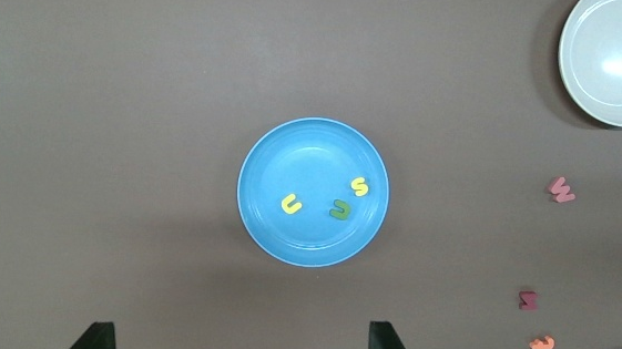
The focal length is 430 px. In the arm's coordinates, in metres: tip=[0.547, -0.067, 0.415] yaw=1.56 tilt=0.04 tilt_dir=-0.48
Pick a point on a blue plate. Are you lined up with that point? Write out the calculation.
Blue plate: at (313, 183)
Going straight down, the gripper lands at: (269, 176)
Error right in the picture ~ 0.058 m
Error up in the picture ~ -0.010 m
Picture right, in the arm's axes = (cos(yaw), sin(yaw)) = (cos(1.56), sin(1.56)) = (0.011, 1.000)
Picture up, in the arm's axes = (-sin(yaw), cos(yaw)) = (-1.000, 0.011)
Move = error right * picture right + error up * picture up = 0.058 * (0.011, 1.000) + (-0.010) * (-1.000, 0.011) = (0.011, 0.058) m
New position = tip + move = (0.547, -0.067) + (0.011, 0.058) = (0.558, -0.009) m
Length of the move = sqrt(0.011**2 + 0.058**2) = 0.059 m
Lined up (within 0.02 m)? 0.059 >= 0.02, so no
